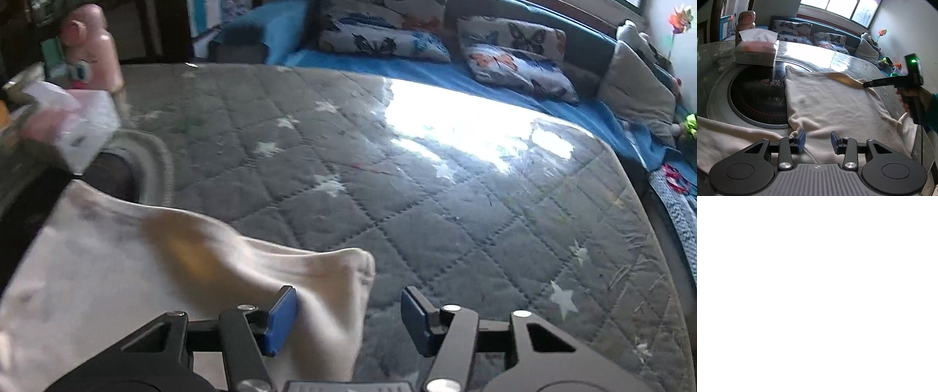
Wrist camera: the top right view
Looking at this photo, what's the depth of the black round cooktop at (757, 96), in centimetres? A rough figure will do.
20
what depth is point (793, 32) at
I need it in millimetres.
1375
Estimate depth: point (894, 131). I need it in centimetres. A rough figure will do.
24
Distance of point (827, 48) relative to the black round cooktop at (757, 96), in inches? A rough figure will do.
61
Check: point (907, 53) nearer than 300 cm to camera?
Yes
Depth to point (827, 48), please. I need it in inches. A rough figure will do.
59
